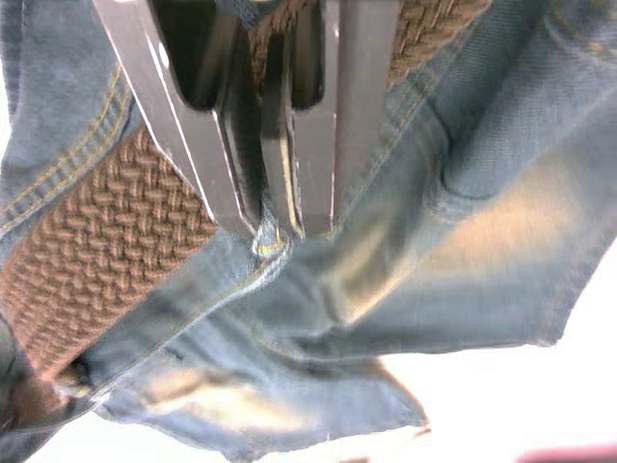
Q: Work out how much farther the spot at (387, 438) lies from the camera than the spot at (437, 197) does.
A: 0.217 m
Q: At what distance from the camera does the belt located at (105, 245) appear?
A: 0.099 m
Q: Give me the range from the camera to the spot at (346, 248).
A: 0.216 m
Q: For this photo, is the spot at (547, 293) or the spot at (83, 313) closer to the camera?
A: The spot at (83, 313)
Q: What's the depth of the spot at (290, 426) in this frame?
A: 0.382 m
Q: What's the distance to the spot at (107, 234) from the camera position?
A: 0.097 m
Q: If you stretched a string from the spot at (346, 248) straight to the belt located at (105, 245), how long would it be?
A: 0.139 m
